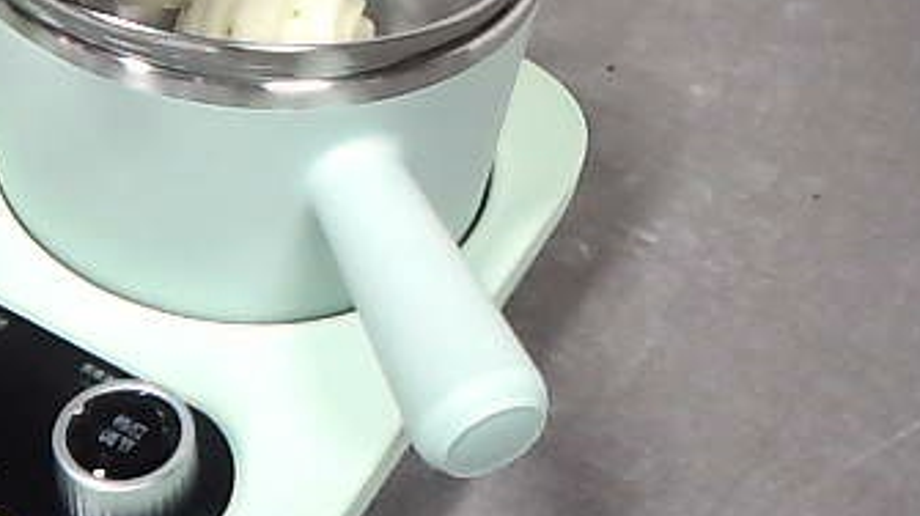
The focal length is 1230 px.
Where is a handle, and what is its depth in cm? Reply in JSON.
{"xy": [470, 393], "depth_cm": 25.8}
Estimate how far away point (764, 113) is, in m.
0.529
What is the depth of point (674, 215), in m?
0.480
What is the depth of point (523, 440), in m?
0.270
